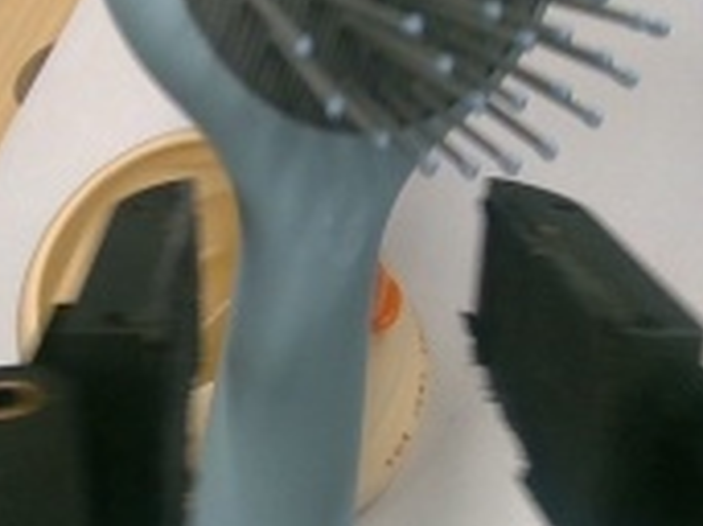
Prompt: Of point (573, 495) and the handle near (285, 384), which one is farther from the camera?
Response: The handle near (285, 384).

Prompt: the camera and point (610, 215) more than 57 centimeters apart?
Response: No.

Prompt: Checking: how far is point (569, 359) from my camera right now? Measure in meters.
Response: 0.085 meters.

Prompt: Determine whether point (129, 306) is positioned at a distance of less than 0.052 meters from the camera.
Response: No.

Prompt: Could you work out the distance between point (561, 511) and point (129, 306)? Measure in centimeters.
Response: 4.4 centimeters.

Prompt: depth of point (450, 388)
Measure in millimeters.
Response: 304 millimeters.

